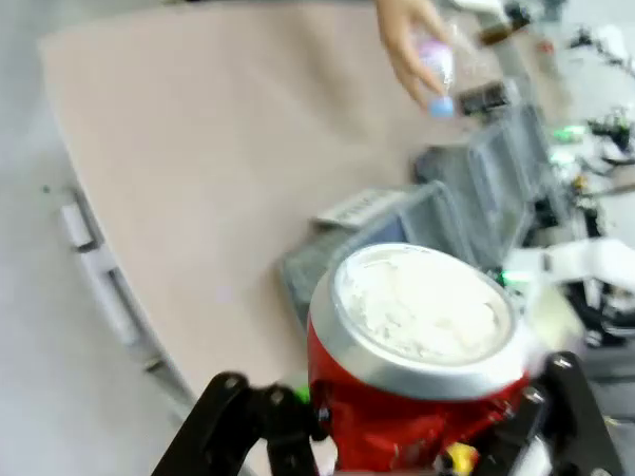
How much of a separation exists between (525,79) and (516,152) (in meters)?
1.233

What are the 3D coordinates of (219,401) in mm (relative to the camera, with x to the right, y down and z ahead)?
(-28, 47, 101)

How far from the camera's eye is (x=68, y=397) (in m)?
0.867

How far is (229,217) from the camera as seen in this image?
0.405 metres

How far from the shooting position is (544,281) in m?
1.024

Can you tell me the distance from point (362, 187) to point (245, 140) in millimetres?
192

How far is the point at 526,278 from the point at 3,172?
5.196ft

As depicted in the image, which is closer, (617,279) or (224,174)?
(224,174)

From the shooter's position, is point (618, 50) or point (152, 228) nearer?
point (152, 228)

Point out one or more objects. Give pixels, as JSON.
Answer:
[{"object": "crushed red can", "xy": [423, 330]}]

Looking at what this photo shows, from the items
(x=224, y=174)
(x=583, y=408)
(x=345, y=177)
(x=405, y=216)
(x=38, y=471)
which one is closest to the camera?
(x=583, y=408)

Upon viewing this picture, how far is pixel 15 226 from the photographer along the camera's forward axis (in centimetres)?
84.6

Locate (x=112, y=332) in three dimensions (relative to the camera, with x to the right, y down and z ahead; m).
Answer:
(-0.609, 0.281, 1.000)

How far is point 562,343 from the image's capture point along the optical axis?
3.977ft

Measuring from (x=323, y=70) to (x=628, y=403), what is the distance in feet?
6.697

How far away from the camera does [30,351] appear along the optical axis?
81.5cm

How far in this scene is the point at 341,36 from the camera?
1.866 ft

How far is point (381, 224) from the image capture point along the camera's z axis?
1.406ft
